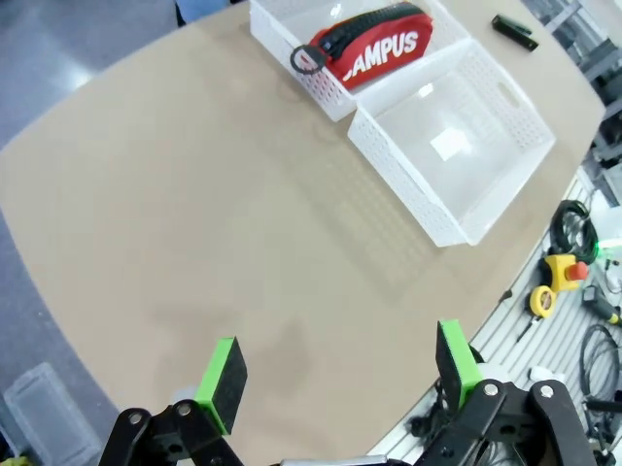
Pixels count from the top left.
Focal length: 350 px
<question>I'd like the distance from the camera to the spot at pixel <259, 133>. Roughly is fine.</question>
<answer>17 in</answer>
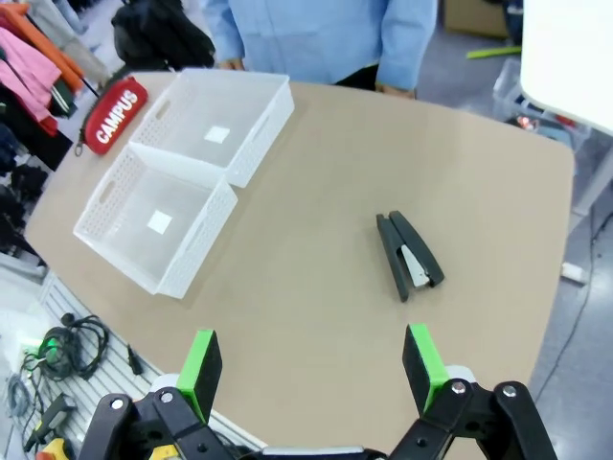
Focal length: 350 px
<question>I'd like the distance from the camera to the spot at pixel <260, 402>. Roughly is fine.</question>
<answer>17 in</answer>
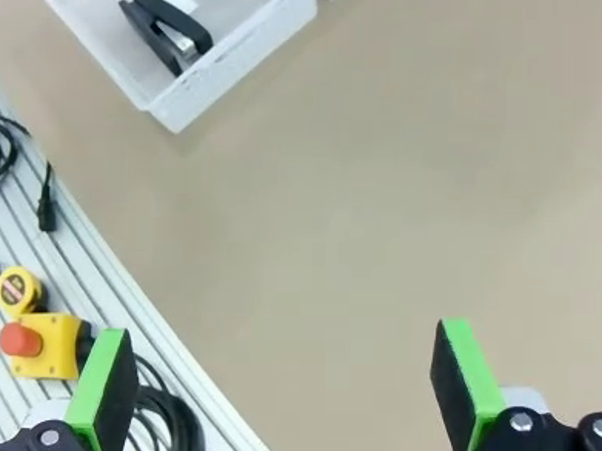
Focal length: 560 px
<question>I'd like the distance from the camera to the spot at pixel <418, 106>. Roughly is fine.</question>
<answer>20 in</answer>
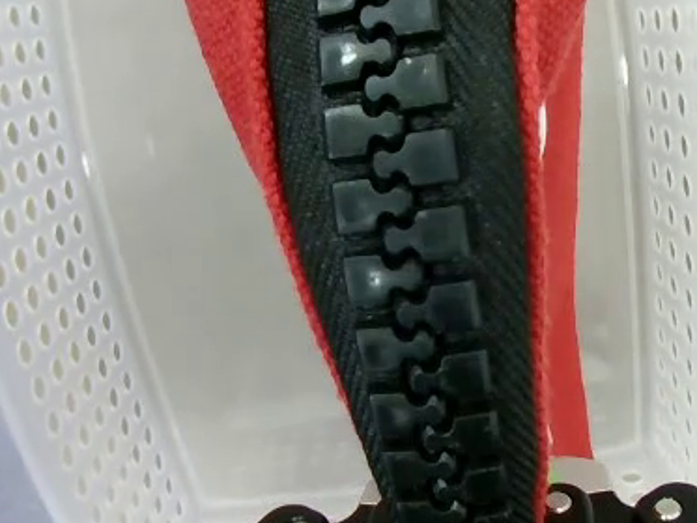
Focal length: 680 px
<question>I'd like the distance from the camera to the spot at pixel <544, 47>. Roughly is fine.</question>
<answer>3 in</answer>
